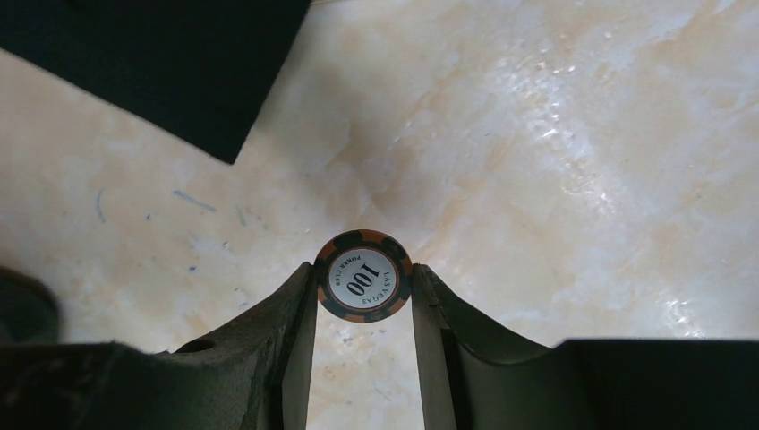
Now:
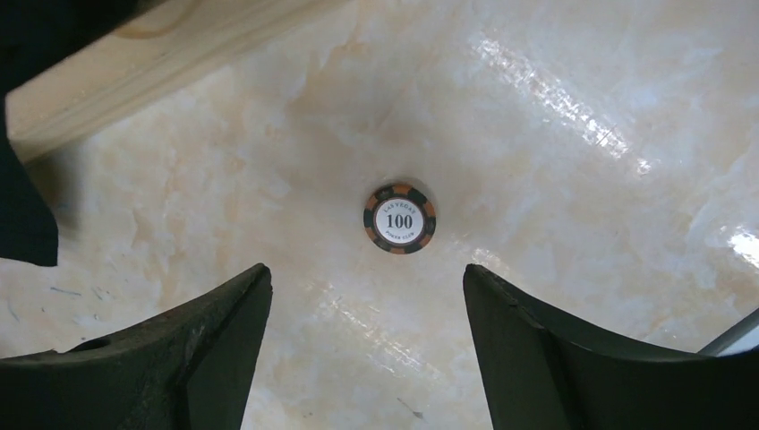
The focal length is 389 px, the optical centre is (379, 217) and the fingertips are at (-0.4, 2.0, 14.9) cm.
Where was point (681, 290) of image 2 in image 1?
out of view
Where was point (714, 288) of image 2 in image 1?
out of view
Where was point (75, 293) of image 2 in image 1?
[208, 207]
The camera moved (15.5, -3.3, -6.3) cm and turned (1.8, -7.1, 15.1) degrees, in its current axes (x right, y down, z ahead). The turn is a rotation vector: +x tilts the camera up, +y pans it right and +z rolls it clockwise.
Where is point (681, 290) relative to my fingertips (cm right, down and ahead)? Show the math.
Match in image 1: out of view, so can't triangulate
Depth by eye ≈ 20.3 cm
Right of the camera ≈ 16.0 cm
Down from the camera ≈ 3.9 cm
From the fingertips = (right, down, depth) - fingertips = (16.0, 3.9, 20.3) - (-0.4, 2.0, 14.9) = (16.4, 1.9, 5.4) cm
Between the fingers? no
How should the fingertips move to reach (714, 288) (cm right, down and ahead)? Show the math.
Match in image 1: out of view, so can't triangulate
Depth by eye ≈ 20.0 cm
Right of the camera ≈ 17.5 cm
Down from the camera ≈ 3.7 cm
From the fingertips = (right, down, depth) - fingertips = (17.5, 3.7, 20.0) - (-0.4, 2.0, 14.9) = (17.9, 1.7, 5.1) cm
Between the fingers? no
